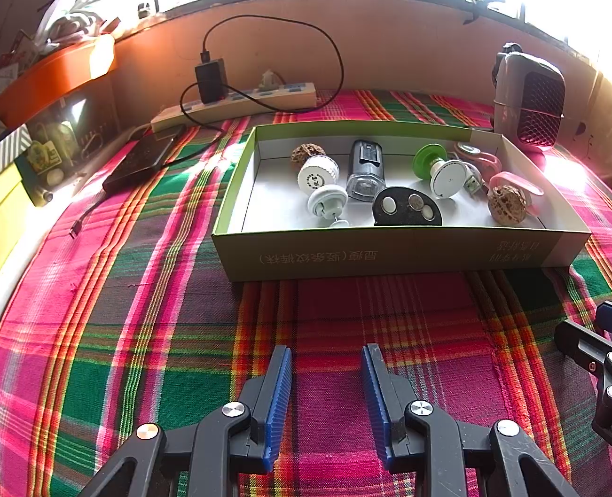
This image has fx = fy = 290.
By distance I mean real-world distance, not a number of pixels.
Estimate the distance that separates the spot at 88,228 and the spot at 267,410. Around 10.4 inches
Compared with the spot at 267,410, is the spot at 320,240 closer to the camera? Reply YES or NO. NO
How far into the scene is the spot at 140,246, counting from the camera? Around 7.7 inches
